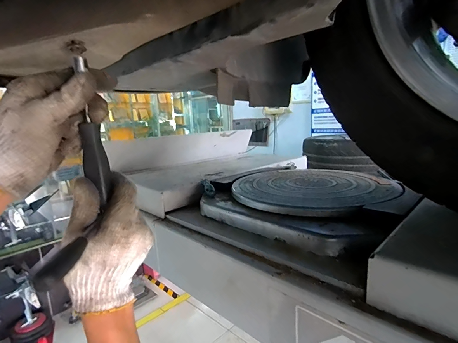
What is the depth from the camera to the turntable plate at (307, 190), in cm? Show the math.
Edge pixels: (231, 192), (403, 192)
Physical span across the view ≈ 36.2 cm
Apparent span = 403 − 231 = 172 px
Focal length ≈ 270 px
Depth = focal length × physical span / apparent span = 270 × 36.2 / 172 = 56.8 cm
